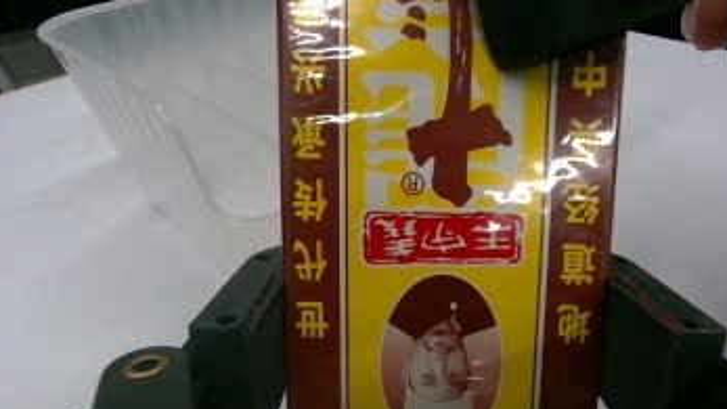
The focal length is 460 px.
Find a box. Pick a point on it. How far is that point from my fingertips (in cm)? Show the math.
Where the fingertips would meet: at (430, 282), depth ≈ 11.4 cm
Box: at (441, 261), depth ≈ 7.9 cm
Ahead = object depth - fingertip depth = 7.9 - 11.4 = -3.5 cm
Right of the fingertips ≈ -0.1 cm
Down from the fingertips ≈ -0.6 cm
Total distance = sqrt(ahead^2 + right^2 + down^2) = sqrt((-3.5)^2 + (-0.1)^2 + (-0.6)^2) = 3.6 cm
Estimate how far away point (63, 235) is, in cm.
23.7
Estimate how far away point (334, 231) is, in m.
0.079
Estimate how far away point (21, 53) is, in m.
1.349
